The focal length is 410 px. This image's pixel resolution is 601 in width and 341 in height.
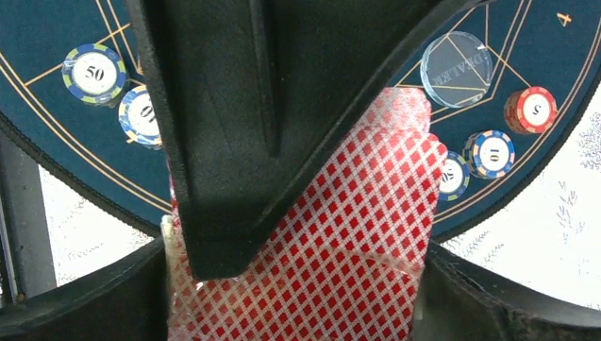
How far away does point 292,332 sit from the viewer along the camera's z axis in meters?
0.11

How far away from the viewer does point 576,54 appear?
0.38 metres

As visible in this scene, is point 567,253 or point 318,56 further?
point 567,253

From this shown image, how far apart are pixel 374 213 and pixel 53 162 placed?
268mm

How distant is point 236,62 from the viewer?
0.279 ft

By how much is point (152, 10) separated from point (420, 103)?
0.06 metres

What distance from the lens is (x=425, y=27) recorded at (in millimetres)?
81

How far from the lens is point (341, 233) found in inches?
4.06

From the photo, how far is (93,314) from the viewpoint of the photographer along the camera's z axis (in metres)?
0.08

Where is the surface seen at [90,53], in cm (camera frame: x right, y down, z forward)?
(-14.2, -7.9, 27.4)

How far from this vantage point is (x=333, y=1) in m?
0.08

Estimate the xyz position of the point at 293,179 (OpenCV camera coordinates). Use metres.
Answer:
(-0.002, 0.002, 0.091)

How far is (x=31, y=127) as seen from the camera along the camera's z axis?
0.28 meters

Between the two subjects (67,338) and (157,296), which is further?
(157,296)

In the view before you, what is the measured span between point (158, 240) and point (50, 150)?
0.22 m

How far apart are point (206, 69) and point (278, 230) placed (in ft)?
0.14

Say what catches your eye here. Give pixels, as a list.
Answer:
- clear dealer disc (456, 69)
